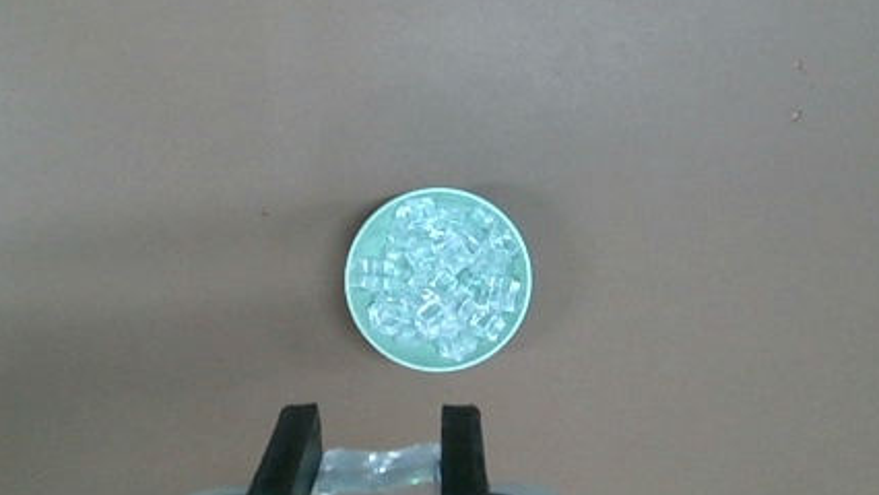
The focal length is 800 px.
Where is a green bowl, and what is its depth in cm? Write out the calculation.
Position in the image: (370, 242)
Endpoints: (438, 188), (438, 372)
Apparent size = 372 − 188 = 184 px
True size ≈ 13.4 cm
Depth = focal length × true size ÷ apparent size = 800 × 13.4 ÷ 184 = 58.3 cm
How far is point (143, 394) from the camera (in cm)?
62.9
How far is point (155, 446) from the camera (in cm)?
63.2
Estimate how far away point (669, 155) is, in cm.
61.8
